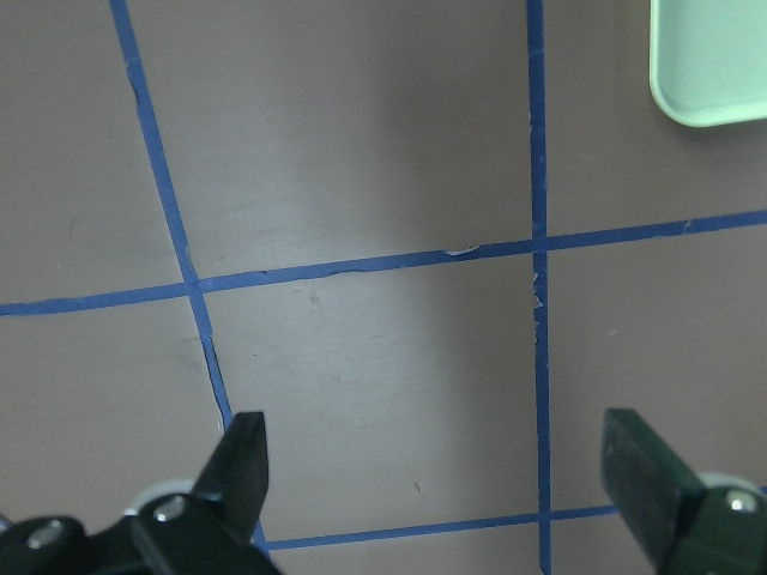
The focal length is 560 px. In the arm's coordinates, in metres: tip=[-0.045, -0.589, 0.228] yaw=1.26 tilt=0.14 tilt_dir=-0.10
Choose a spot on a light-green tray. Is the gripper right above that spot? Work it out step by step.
Light-green tray: pixel (707, 42)
Where the gripper would land: (406, 227)
Error right in the image ≈ 0.183 m
Error up in the image ≈ 0.110 m
Image right, in the arm's axes = (cos(yaw), sin(yaw)) = (cos(1.26), sin(1.26)) = (0.306, 0.952)
Image up, in the arm's axes = (-sin(yaw), cos(yaw)) = (-0.952, 0.306)
Move = error right × image right + error up × image up = 0.183 × (0.306, 0.952) + 0.110 × (-0.952, 0.306) = (-0.049, 0.208) m
New position = tip + move = (-0.045, -0.589) + (-0.049, 0.208) = (-0.094, -0.381) m
Length of the move = √((-0.049)² + 0.208²) = 0.214 m
Lined up (within 0.02 m)? 0.214 ≥ 0.02, so no
